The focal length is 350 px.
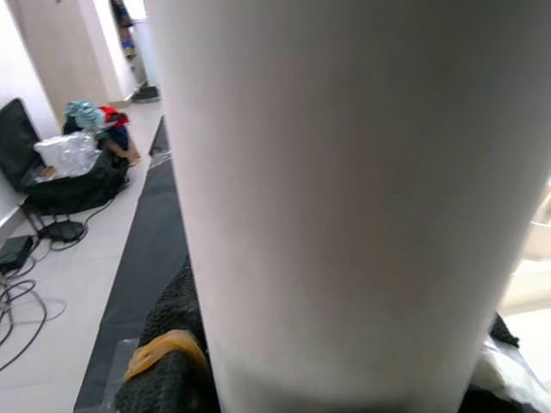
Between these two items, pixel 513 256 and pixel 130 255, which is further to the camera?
pixel 130 255

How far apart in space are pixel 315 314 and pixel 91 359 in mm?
235

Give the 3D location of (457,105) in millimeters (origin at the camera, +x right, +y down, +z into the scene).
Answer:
(24, -13, 45)

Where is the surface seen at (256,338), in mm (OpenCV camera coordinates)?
(-3, 24, 62)

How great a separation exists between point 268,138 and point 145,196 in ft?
1.308

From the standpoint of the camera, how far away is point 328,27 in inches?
1.66

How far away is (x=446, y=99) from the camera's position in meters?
0.045

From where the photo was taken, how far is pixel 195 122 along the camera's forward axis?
0.189ft

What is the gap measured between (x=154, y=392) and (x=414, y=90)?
6.7 centimetres

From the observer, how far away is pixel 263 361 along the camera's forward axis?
0.063 metres

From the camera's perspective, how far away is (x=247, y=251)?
5.9cm

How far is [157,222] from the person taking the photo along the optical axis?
0.366m

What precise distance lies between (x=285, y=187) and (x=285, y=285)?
17 mm

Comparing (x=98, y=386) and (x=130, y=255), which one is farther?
(x=130, y=255)

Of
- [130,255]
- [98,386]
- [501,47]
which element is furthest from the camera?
[130,255]

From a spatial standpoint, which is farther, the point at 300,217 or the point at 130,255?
the point at 130,255

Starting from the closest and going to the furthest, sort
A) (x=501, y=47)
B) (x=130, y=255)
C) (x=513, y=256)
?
(x=501, y=47) < (x=513, y=256) < (x=130, y=255)

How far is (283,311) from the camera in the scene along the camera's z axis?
0.201ft

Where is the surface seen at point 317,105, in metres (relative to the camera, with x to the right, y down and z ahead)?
(0.006, -0.013, 0.046)

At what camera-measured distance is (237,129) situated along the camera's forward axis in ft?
0.172

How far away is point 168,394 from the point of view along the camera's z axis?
64mm

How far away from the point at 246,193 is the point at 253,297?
0.018 meters
